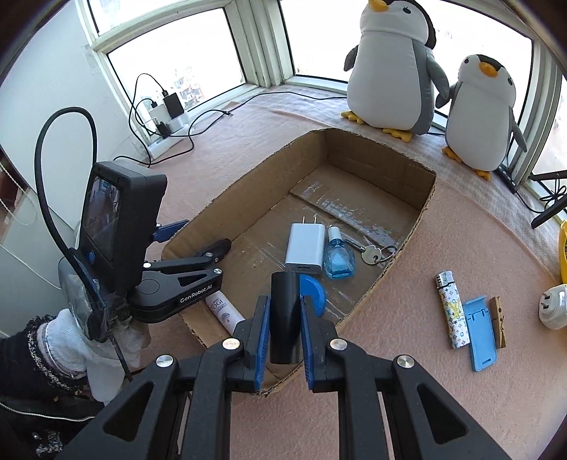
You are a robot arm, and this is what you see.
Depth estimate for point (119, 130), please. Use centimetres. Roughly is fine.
Point (119, 130) is at a depth of 35 centimetres.
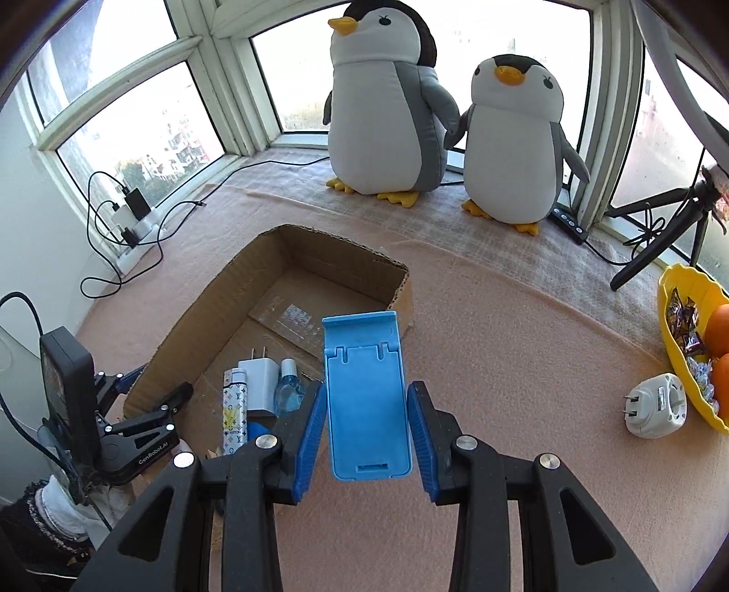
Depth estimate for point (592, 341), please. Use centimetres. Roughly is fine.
Point (592, 341) is at a depth of 21 centimetres.
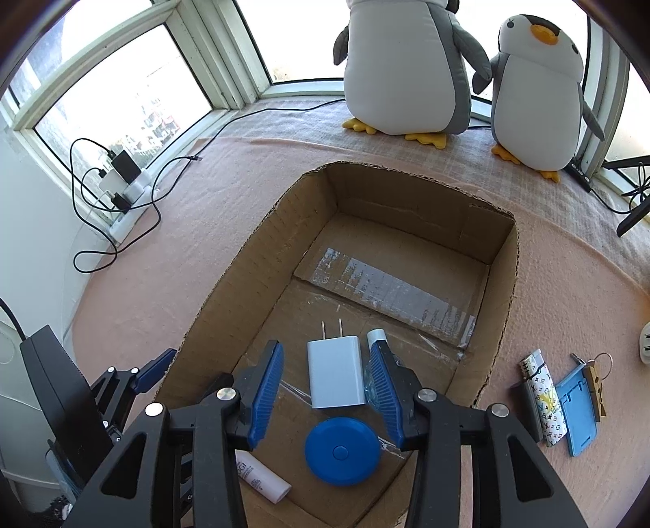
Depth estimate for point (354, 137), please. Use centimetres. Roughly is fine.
Point (354, 137) is at a depth of 31 centimetres.
